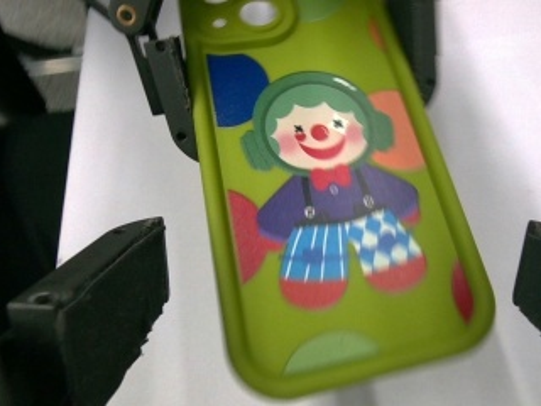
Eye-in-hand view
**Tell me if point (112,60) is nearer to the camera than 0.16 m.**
nope

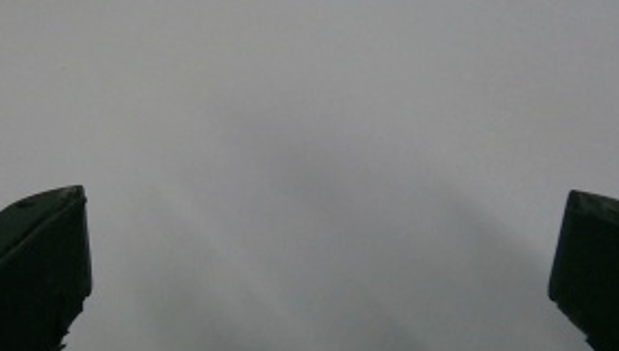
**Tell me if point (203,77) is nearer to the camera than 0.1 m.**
nope

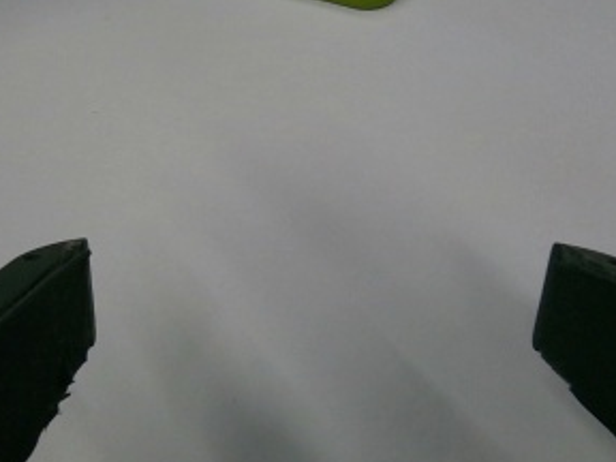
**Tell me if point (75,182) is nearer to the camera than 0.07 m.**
nope

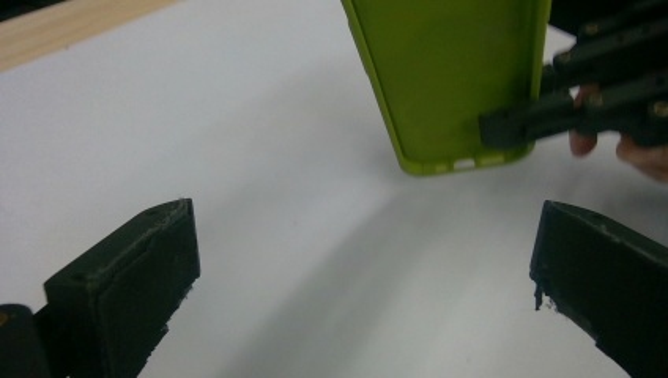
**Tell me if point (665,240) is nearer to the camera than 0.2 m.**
nope

